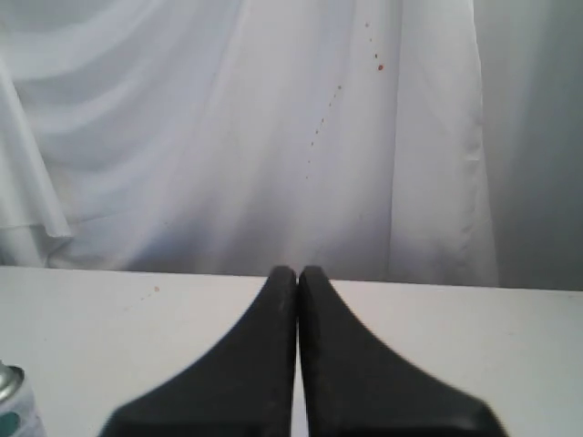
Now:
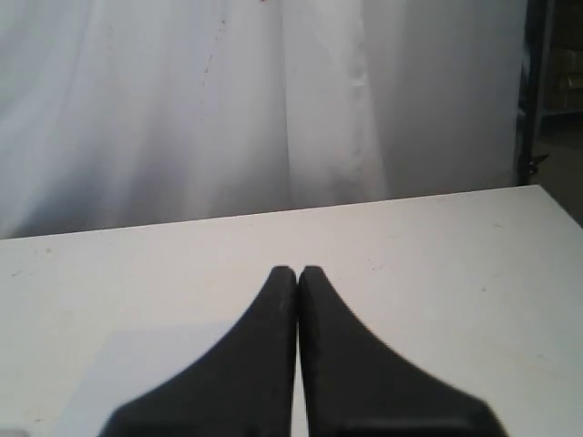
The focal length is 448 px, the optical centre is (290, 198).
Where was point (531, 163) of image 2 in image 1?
out of view
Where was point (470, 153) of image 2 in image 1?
out of view
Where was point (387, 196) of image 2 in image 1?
[496, 279]
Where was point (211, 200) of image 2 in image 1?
[307, 261]
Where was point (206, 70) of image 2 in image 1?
[317, 135]
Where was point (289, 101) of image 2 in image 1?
[397, 171]
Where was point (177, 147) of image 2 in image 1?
[280, 206]
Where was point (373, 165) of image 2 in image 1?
[484, 244]
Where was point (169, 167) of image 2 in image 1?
[270, 224]
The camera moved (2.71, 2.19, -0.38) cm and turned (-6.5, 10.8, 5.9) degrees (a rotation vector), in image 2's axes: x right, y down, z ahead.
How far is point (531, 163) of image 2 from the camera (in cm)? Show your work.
In image 1: out of view, so can't triangulate
Estimated depth ≈ 83.7 cm
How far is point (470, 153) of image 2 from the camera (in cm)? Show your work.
In image 1: out of view, so can't triangulate
Estimated depth ≈ 81.8 cm
